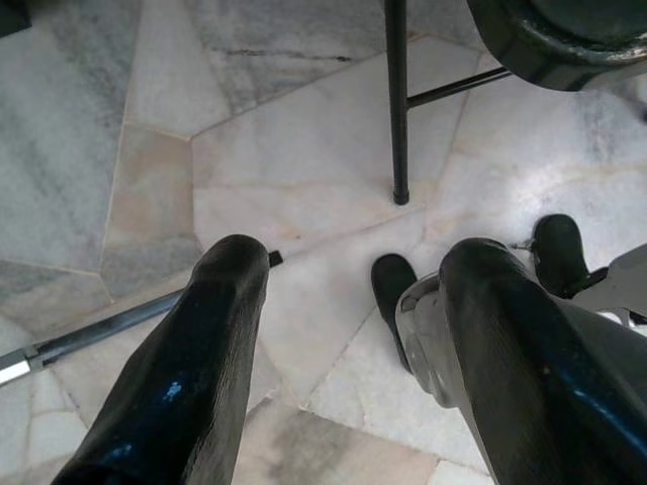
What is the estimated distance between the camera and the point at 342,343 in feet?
1.918

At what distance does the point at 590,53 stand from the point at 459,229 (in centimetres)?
44.9

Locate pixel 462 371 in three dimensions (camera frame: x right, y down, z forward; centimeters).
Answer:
(3.1, 2.9, 9.2)

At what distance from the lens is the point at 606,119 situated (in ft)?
1.877

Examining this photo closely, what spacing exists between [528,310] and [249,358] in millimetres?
55

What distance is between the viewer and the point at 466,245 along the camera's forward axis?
0.313 ft

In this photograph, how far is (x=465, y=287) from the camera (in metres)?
0.087

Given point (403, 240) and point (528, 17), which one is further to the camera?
point (403, 240)

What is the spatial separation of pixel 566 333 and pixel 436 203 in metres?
0.547

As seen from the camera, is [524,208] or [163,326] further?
[524,208]

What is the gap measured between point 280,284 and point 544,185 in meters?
0.404

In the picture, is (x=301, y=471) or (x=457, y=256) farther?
(x=301, y=471)

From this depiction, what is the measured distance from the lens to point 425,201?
59.0cm

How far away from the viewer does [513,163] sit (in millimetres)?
581

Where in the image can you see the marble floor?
[303, 153]

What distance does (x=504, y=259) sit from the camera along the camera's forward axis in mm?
85

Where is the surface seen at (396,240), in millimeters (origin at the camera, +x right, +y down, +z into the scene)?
(107, -6, 593)

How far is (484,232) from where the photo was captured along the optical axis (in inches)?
22.87
